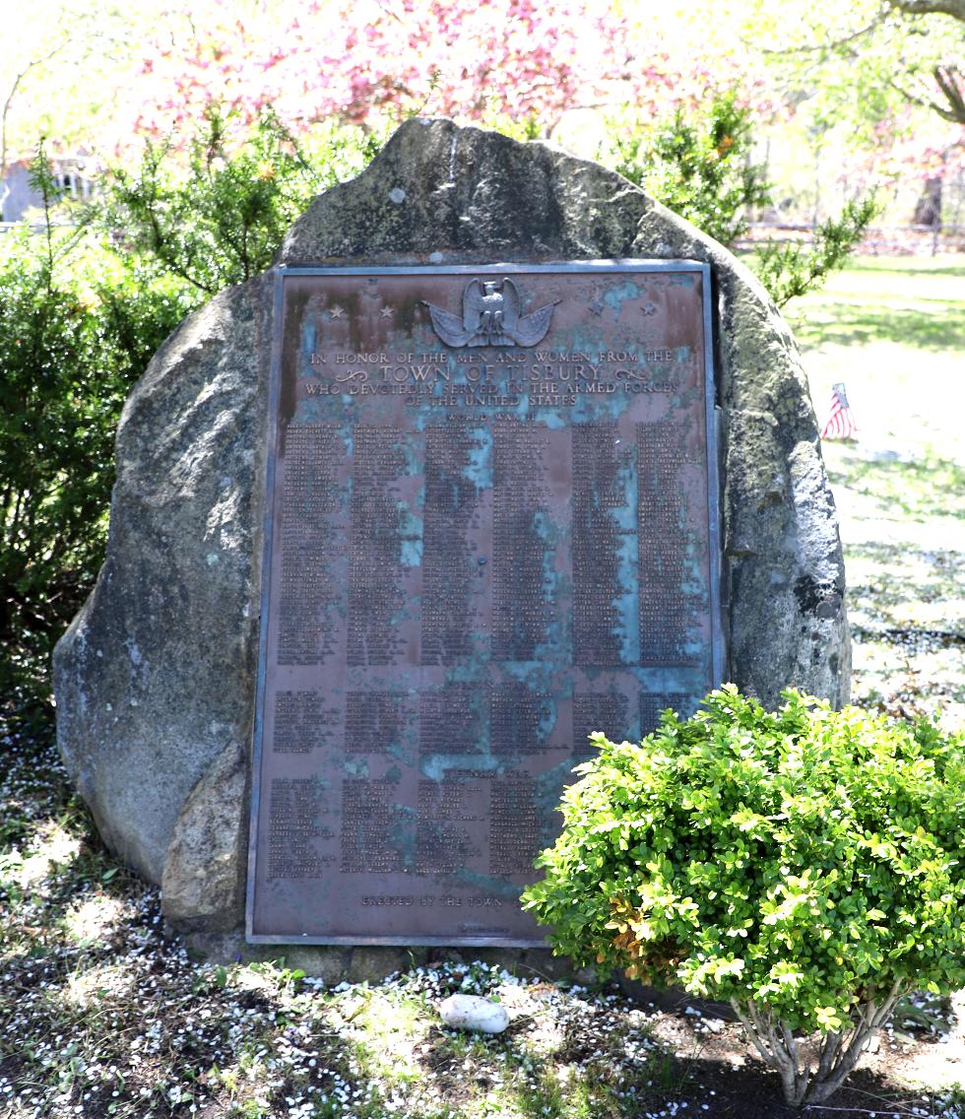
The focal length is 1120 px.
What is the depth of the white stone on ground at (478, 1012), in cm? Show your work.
Edges: (439, 1011), (509, 1020)
True size ≈ 25.3 cm
Apparent size = √((509 − 439)² + (1020 − 1011)²) = 71 px
Depth = focal length × true size ÷ apparent size = 1120 × 25.3 ÷ 71 = 399.1 cm
